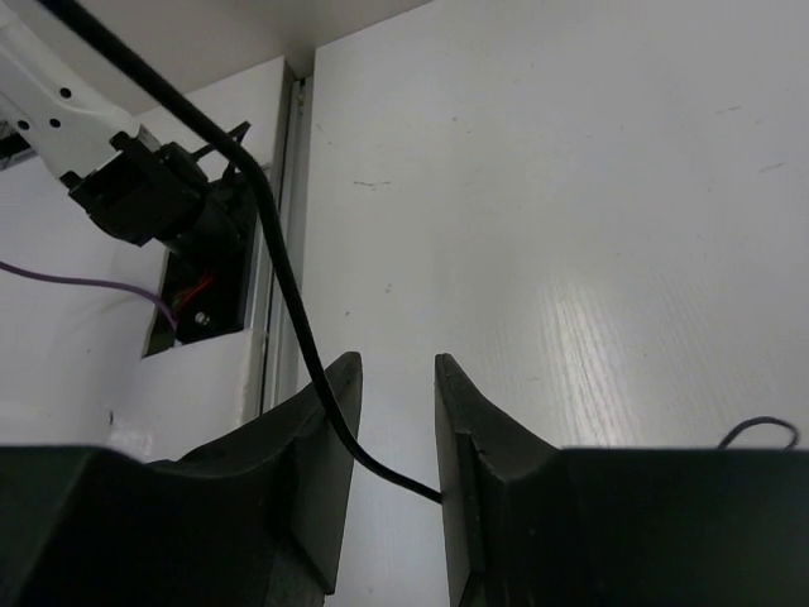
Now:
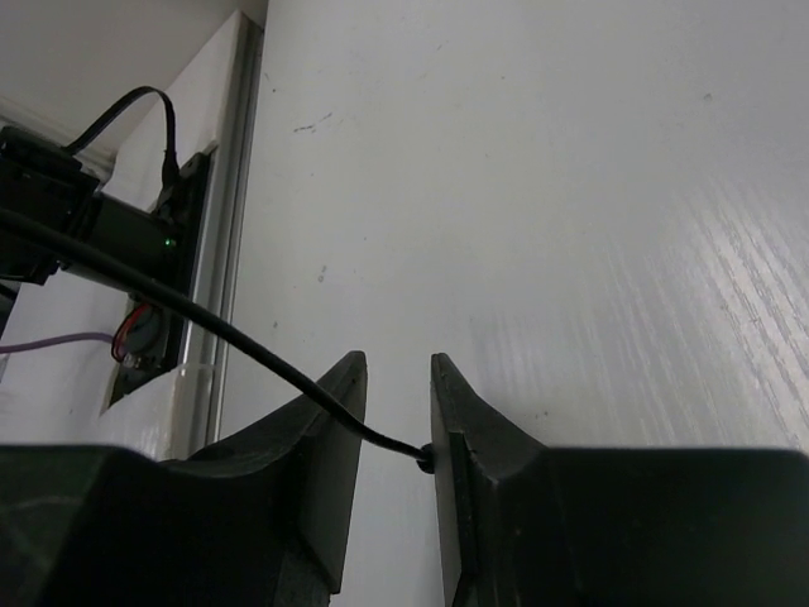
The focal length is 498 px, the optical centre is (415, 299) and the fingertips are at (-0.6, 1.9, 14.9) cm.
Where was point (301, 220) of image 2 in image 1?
[366, 248]
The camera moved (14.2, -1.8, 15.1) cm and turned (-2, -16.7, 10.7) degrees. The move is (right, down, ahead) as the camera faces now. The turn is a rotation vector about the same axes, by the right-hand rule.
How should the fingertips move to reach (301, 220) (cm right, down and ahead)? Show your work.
Match in image 1: (366, 248)
Lens distortion: small
With the camera's turn undone = (366, 248) rotated by (2, 16.7, -10.7) degrees = (501, 226)
Shift in x = 501 − 301 = 200 px
Pixels from centre = 501 − 415 = 86 px
Depth = (focal length × move right − pixels from centre × move ahead) ÷ shift = (498 × 14.2 − 86 × 15.1) ÷ 200 = (7071.6 − 1298.6) ÷ 200 = 5773 ÷ 200 = 28.9 cm
Right of the camera = (x − centre x) × depth ÷ focal length = (301 − 415) × 28.9 ÷ 498 = -6.6 cm
Down from the camera = (y − centre y) × depth ÷ focal length = (220 − 299) × 28.9 ÷ 498 = -4.6 cm
Offset = (right, down, depth) − fingertips = (-6.6, -4.6, 28.9) − (-0.6, 1.9, 14.9) = (-6.0, -6.5, 14.0) cm
Is that point where the fingertips would close? no
